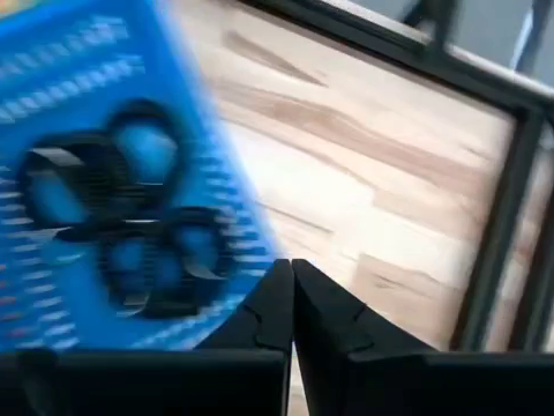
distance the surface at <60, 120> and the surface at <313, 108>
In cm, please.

about 23.6 cm

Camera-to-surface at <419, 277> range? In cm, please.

about 36.4 cm

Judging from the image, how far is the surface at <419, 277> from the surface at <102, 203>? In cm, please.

about 29.5 cm

